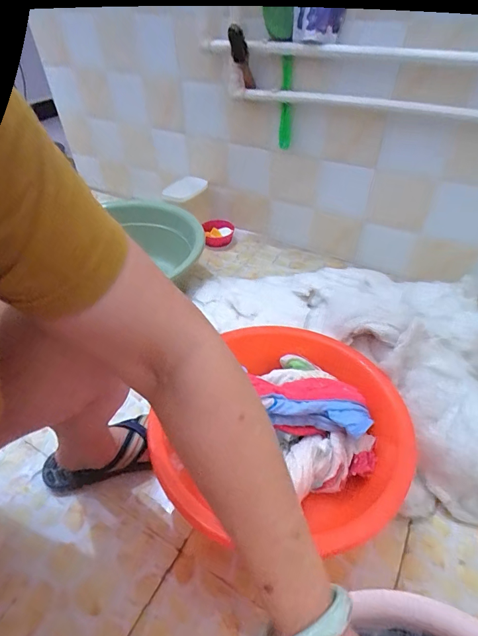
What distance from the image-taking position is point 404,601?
1.350ft

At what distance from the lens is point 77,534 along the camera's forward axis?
596mm

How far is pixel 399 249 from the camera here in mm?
1072

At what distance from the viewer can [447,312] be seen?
31.79 inches

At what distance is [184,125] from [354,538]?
3.521 feet

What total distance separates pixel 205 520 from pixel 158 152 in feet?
3.667

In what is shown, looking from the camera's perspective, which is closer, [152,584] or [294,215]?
[152,584]

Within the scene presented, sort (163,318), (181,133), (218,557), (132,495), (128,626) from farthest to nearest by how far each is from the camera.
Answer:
(181,133)
(132,495)
(218,557)
(128,626)
(163,318)

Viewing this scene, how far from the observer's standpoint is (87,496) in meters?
0.634

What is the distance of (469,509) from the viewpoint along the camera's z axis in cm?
58.6

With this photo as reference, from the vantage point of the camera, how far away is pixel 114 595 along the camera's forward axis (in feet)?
1.765

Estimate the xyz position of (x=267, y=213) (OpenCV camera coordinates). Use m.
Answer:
(0.090, -0.334, 1.184)

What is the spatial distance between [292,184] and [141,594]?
3.256 ft

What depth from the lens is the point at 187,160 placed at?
45.43 inches

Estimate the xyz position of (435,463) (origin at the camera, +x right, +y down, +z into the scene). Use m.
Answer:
(0.317, 0.234, 0.595)

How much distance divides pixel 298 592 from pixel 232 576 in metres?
0.381

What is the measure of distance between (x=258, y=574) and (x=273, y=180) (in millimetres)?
1031

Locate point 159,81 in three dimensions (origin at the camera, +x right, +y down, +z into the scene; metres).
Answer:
(-0.223, -0.666, 1.041)

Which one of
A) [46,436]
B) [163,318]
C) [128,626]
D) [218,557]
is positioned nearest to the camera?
[163,318]

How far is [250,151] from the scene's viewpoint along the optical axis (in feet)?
3.516

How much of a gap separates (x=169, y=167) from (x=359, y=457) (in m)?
1.059

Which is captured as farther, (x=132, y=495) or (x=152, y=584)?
(x=132, y=495)

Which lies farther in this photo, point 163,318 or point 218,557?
point 218,557
